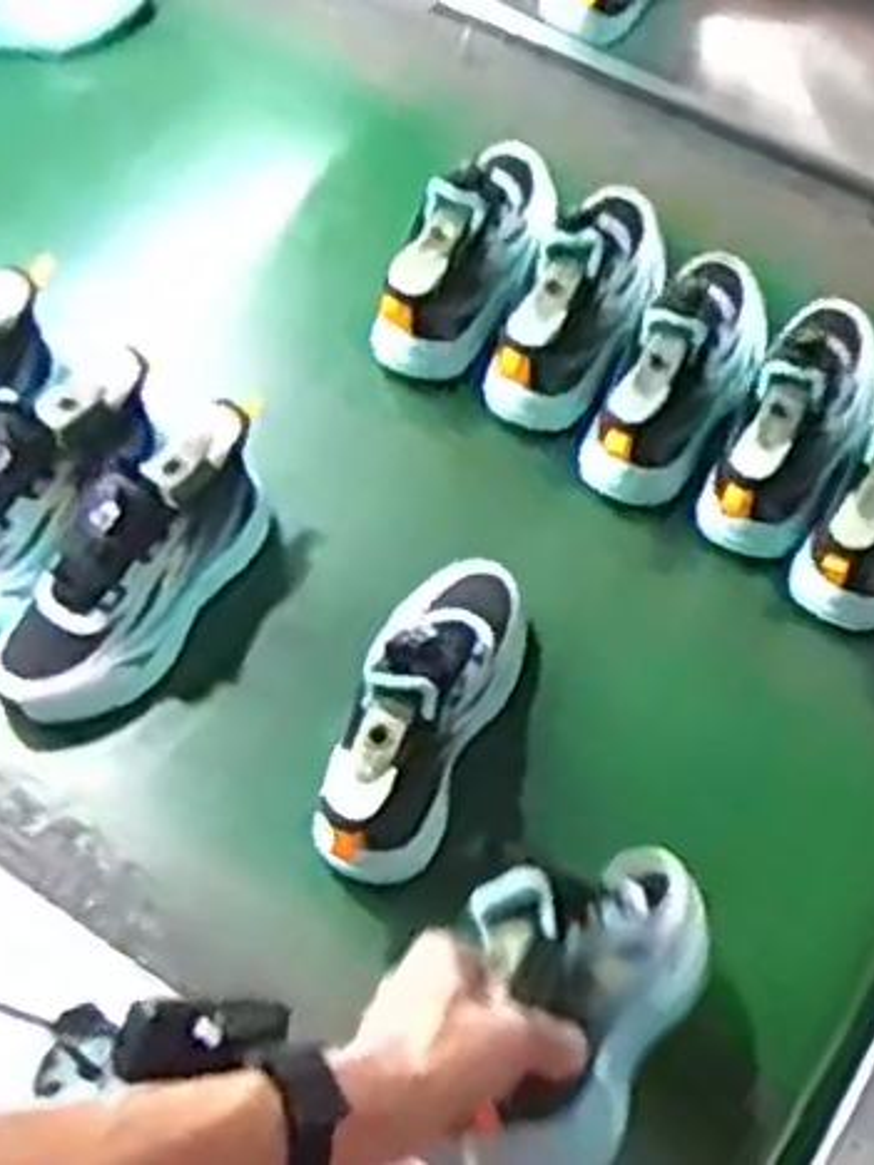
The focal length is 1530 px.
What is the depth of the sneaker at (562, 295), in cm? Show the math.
Edge pixels: (638, 189), (503, 423)
Actual span parallel to the image plane ≈ 18.8 cm
Apparent span = √((638 - 503)² + (423 - 189)²) = 270 px
Distance from the camera = focal length × actual span / apparent span = 1530 × 18.8 / 270 = 106.5 cm
